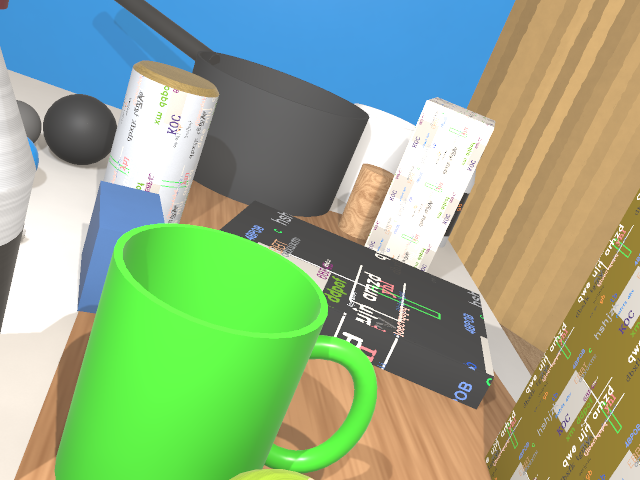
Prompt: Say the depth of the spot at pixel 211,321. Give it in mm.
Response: 296 millimetres

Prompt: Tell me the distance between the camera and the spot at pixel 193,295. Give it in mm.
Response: 290 millimetres

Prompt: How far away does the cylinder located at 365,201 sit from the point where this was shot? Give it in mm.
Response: 659 millimetres

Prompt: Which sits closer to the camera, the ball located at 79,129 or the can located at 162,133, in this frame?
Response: the can

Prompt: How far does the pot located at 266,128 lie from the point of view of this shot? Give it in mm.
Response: 613 millimetres

